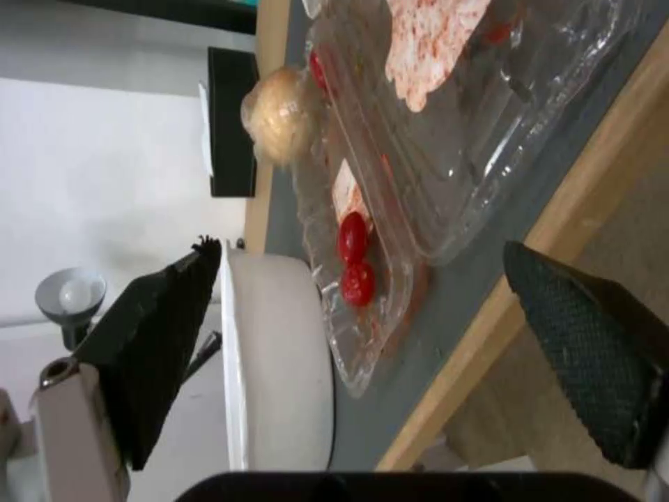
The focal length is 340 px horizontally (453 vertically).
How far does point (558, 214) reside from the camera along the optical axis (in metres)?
0.125

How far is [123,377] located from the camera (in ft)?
0.236

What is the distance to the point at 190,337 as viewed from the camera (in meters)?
0.101

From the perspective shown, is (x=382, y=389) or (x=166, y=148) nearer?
(x=382, y=389)

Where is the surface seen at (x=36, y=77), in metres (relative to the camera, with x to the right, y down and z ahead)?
(-0.565, -0.242, 0.640)

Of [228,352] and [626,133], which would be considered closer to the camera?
[626,133]

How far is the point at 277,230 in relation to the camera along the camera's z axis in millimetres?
559

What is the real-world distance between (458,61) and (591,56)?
0.065m

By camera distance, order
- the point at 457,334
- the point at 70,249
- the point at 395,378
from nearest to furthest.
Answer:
the point at 457,334
the point at 395,378
the point at 70,249

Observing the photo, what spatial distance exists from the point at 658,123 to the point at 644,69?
0.048 ft

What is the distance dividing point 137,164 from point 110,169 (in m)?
0.057

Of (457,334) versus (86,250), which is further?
(86,250)

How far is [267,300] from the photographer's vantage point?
32.0 cm

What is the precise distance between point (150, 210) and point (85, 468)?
2.995ft

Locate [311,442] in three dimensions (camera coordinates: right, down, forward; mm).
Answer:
(-21, 142, 326)

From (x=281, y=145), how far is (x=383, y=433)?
241 mm

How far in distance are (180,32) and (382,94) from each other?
2.800ft

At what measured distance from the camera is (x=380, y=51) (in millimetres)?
231

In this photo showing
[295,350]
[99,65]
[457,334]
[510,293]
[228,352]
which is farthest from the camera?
[99,65]

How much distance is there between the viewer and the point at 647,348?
2.77 inches

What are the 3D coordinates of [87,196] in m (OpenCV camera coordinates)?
(-0.578, -0.088, 0.788)

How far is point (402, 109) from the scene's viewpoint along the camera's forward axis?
0.212 m

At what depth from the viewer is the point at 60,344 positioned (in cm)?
92.7
